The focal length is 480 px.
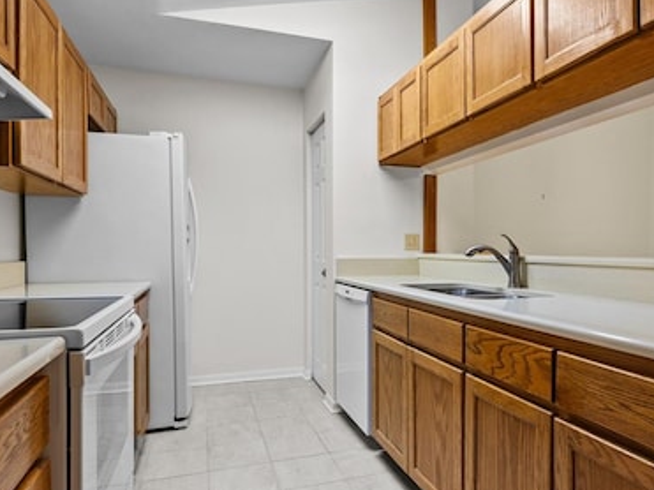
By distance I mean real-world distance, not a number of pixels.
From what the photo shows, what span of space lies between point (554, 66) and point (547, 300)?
83cm

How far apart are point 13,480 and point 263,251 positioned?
3065 millimetres

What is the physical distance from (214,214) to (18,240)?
1.39 m

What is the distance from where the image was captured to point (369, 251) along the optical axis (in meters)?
3.11

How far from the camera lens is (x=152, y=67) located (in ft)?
12.0

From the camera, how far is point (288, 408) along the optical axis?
10.6ft

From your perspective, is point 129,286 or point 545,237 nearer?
point 129,286

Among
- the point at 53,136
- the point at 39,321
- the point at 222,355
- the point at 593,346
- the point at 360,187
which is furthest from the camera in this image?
the point at 222,355

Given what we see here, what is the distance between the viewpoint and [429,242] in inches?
125

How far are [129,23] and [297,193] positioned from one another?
1.64 m

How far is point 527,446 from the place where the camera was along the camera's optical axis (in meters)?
1.26

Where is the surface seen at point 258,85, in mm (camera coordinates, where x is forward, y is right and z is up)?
(3937, -541, 1284)

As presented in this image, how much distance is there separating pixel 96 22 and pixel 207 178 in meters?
1.27

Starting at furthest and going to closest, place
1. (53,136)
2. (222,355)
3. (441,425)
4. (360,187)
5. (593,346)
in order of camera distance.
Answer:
(222,355) → (360,187) → (53,136) → (441,425) → (593,346)

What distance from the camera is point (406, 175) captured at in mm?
3198

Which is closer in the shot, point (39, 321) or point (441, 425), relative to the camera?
point (39, 321)

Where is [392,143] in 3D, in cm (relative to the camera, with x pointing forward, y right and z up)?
(291, 40, 62)

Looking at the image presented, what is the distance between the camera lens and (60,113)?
225cm

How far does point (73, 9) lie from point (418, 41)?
2062mm

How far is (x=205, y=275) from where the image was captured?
12.6ft

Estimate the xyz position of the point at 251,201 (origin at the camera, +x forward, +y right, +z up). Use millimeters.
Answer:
(3920, -594, 346)

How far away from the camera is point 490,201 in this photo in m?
3.54

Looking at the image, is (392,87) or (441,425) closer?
(441,425)
